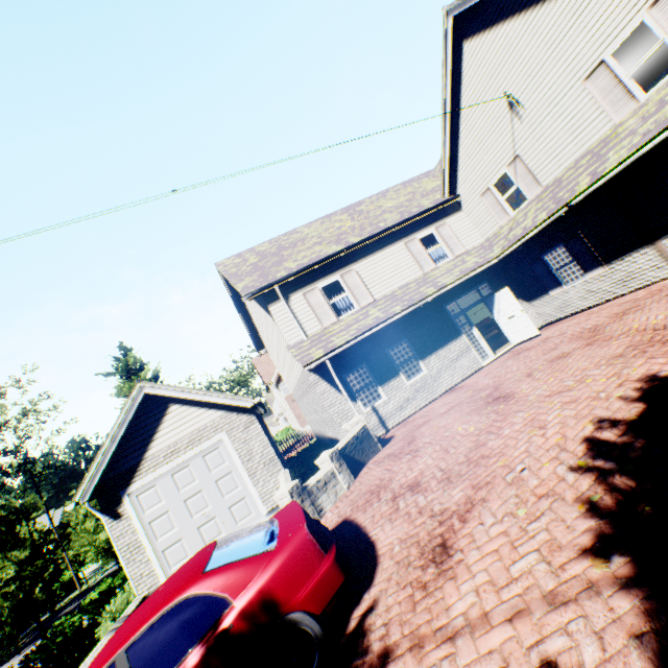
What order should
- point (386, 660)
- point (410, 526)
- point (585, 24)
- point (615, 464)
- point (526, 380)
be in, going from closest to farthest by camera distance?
1. point (386, 660)
2. point (615, 464)
3. point (410, 526)
4. point (526, 380)
5. point (585, 24)

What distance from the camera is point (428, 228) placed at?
48.8 feet

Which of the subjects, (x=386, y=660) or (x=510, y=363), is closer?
(x=386, y=660)

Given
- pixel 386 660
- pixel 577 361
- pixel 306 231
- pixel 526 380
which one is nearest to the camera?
pixel 386 660

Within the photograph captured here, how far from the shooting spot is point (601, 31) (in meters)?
8.67

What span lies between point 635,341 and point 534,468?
394 cm

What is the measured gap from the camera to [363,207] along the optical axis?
18938 millimetres

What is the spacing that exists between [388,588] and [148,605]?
8.91 ft

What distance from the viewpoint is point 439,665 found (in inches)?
106

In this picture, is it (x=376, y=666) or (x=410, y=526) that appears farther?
(x=410, y=526)

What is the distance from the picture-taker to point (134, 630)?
342 centimetres

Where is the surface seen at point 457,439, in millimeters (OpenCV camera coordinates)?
(2403, 2058, 6488)

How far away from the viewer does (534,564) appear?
2.88 m

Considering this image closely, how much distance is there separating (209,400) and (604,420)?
1019 centimetres

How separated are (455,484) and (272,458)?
781 centimetres

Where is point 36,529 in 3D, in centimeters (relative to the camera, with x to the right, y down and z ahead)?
(-1319, 867, 1479)

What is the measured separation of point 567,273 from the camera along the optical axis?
15523mm

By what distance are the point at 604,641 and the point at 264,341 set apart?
1985 centimetres

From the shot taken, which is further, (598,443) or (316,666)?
(598,443)

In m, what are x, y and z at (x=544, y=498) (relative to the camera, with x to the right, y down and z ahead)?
(2.20, 1.72, 3.49)

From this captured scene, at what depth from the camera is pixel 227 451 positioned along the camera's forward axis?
36.8 ft

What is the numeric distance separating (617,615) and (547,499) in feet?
4.25

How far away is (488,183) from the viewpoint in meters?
13.6
